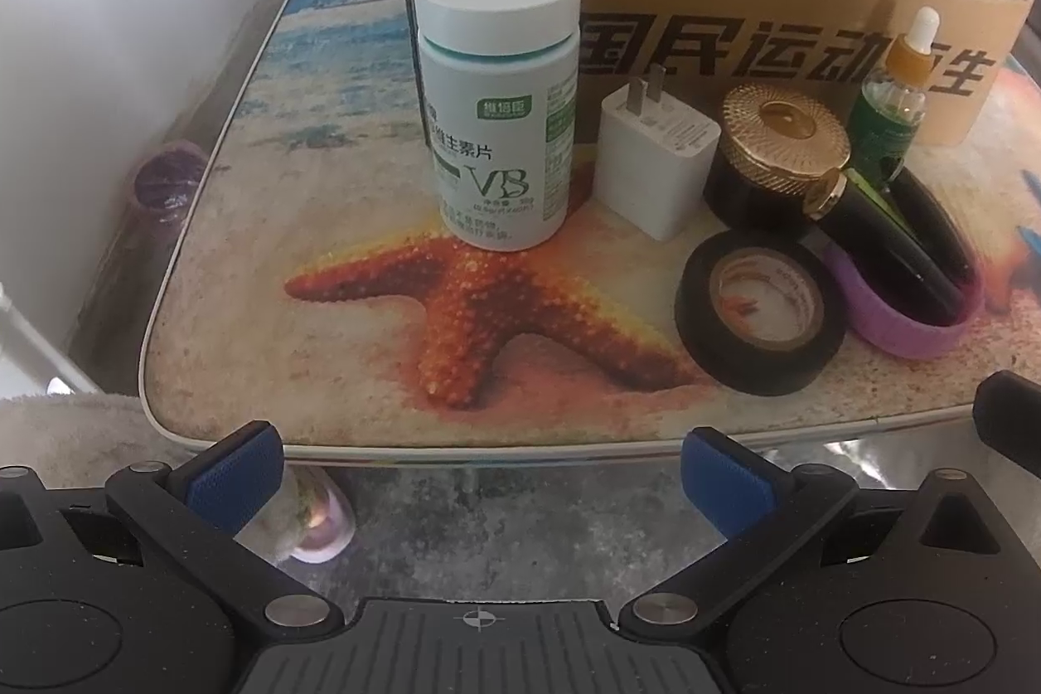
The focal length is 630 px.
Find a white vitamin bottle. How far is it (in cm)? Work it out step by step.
Location: (497, 108)
Edges: (424, 97), (574, 97)
Span in pixels = 574 − 424 = 150 px
Physical span ≈ 4.9 cm
Depth = focal length × physical span ÷ span in pixels = 630 × 4.9 ÷ 150 = 20.6 cm
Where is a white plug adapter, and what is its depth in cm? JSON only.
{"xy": [659, 157], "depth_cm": 22.0}
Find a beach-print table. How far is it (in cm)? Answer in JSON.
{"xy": [348, 369], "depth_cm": 21.9}
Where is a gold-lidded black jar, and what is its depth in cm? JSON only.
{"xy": [779, 157], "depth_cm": 21.5}
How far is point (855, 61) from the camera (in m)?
0.24
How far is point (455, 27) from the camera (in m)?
0.17
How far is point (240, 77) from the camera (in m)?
1.15
